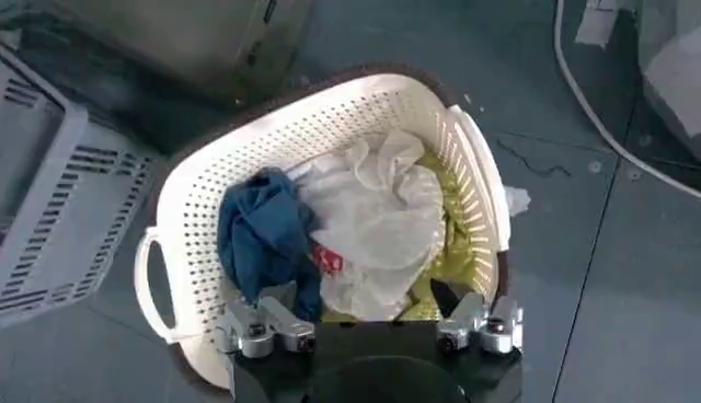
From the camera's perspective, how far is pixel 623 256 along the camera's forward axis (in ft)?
1.614

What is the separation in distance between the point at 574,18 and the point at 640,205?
28.4cm

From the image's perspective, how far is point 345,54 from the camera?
633mm

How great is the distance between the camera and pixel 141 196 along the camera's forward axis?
731 mm

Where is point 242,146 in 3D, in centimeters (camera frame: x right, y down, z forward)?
(-13.4, -7.4, 44.4)

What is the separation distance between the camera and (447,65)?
1.896 ft

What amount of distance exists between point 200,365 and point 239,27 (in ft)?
1.534

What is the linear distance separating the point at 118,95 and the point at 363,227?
2.234 ft

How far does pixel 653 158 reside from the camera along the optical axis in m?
0.487

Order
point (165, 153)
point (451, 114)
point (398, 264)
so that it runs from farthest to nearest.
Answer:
point (165, 153) > point (398, 264) > point (451, 114)

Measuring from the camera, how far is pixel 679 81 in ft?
1.261

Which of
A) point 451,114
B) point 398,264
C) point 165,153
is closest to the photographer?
point 451,114

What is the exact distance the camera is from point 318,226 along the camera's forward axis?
1.680ft

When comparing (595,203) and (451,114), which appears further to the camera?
(595,203)

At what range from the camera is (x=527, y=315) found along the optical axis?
0.521 meters

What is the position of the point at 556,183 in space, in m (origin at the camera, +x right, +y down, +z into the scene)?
(0.297, -0.033, 0.521)

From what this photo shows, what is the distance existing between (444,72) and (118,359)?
819 mm

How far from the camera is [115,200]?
66.0 cm

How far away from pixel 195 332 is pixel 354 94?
0.333 metres

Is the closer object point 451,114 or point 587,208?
point 451,114

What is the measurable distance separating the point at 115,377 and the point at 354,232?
0.611 metres

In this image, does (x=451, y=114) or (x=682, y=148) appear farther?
(x=682, y=148)

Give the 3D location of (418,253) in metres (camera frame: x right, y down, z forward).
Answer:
(0.086, 0.060, 0.460)
